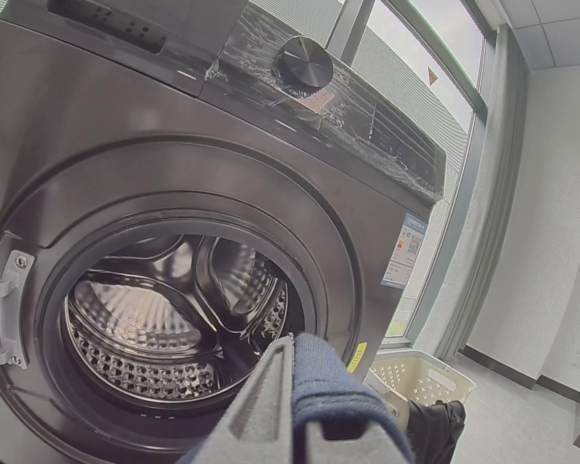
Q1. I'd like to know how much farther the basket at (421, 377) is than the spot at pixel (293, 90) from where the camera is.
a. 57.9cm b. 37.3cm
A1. a

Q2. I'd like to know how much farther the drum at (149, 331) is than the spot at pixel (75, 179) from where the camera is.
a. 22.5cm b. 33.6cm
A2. b

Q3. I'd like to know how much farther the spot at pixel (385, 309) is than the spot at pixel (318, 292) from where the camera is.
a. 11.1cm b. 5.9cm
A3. b

